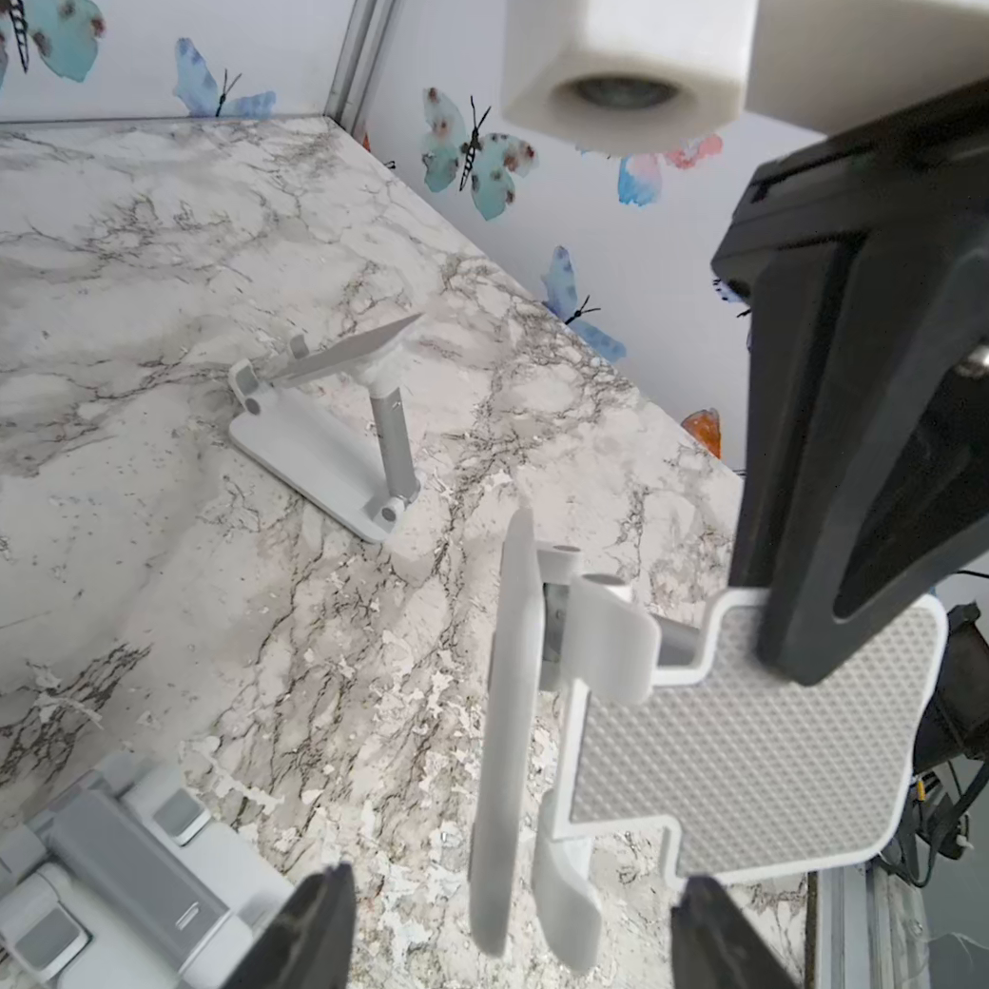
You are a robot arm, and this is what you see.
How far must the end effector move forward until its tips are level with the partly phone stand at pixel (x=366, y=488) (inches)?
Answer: 12.3
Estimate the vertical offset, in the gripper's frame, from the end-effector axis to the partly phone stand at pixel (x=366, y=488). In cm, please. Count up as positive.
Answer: -6.9
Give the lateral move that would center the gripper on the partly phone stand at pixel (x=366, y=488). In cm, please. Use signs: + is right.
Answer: -8.7
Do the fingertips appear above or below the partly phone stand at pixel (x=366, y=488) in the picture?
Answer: below
